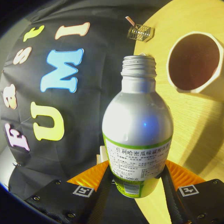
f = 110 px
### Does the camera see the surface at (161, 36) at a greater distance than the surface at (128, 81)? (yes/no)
Yes.

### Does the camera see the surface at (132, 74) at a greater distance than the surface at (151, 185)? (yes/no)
No.

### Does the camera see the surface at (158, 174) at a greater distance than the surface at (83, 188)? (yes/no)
Yes.

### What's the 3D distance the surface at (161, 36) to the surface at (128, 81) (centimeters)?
43.4 centimetres.

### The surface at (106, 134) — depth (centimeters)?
8.8 centimetres.

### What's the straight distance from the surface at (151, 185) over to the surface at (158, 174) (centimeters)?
2.6 centimetres.

